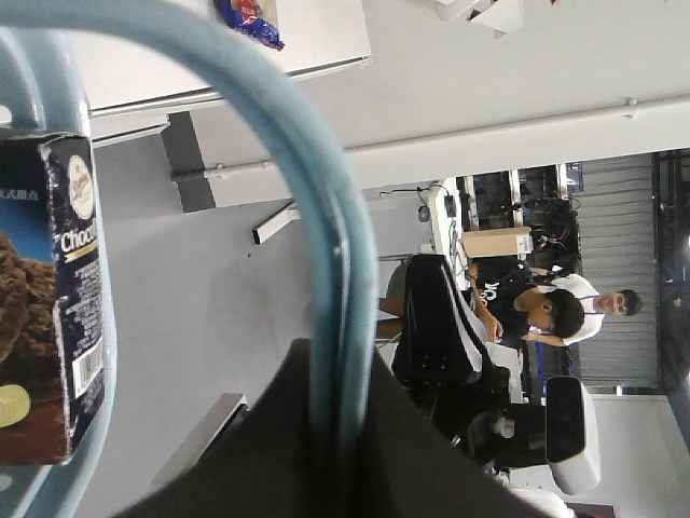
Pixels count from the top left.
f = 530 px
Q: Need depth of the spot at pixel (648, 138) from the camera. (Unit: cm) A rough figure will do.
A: 119 centimeters, roughly.
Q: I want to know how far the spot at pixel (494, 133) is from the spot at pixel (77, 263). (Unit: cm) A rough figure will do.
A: My estimate is 121 centimeters.
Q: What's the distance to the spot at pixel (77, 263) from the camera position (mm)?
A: Maybe 210 millimeters.
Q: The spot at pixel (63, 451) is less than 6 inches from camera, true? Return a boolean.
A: False
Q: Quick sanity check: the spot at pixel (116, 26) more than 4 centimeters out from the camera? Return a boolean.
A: True
